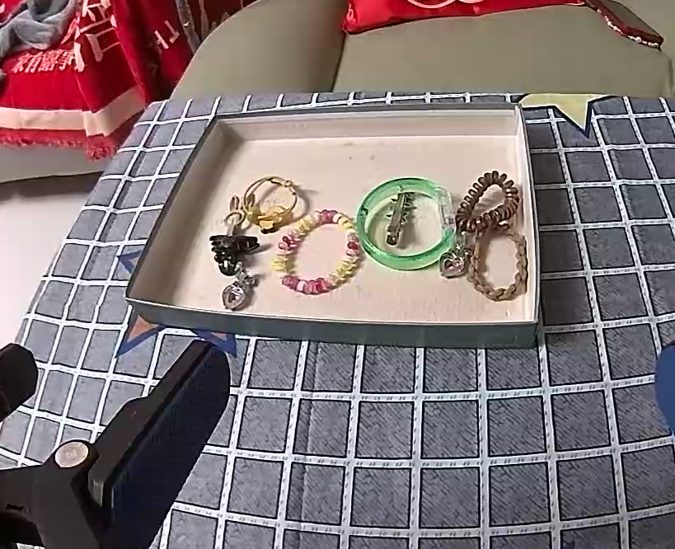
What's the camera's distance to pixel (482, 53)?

64.9 centimeters

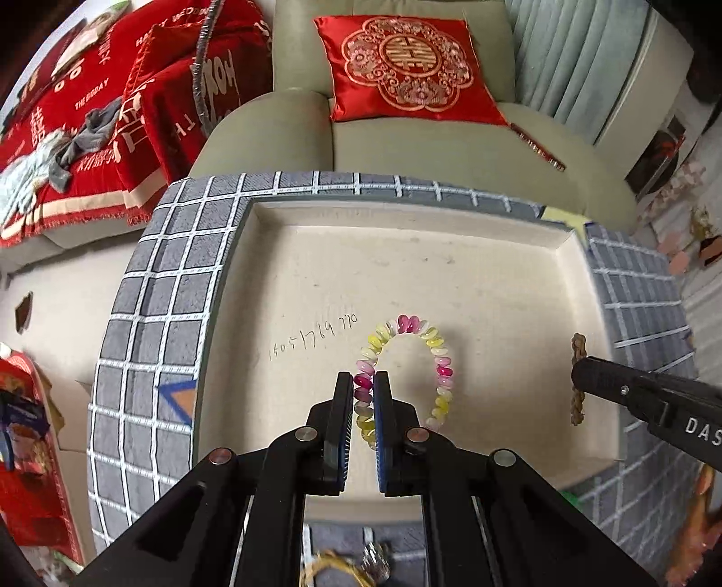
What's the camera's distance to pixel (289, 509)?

4.9 centimeters

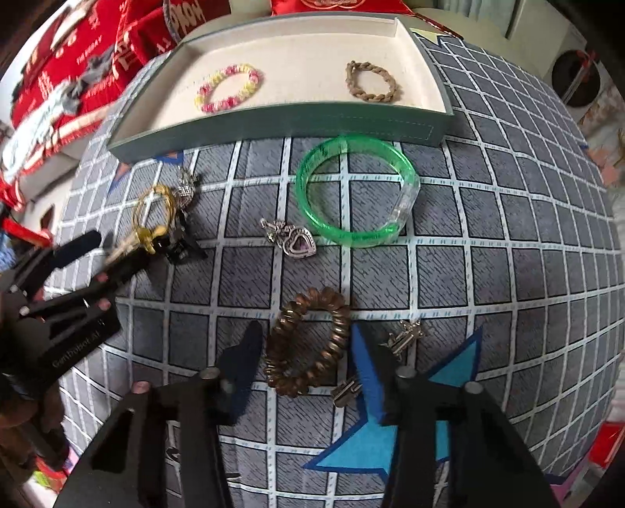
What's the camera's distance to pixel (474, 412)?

5.2 centimeters

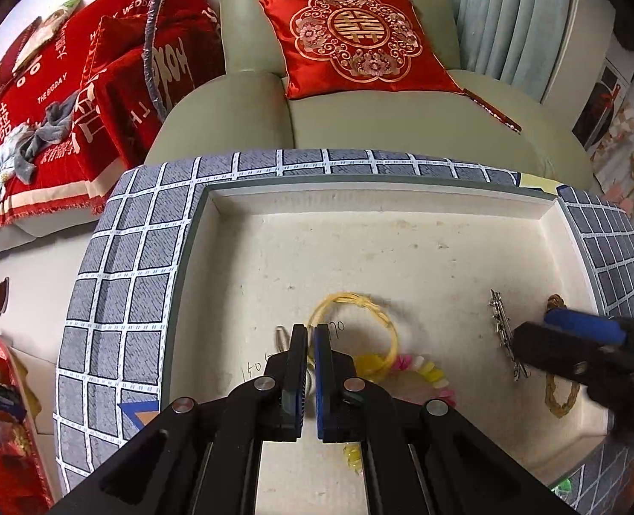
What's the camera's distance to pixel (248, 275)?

16.0 centimeters

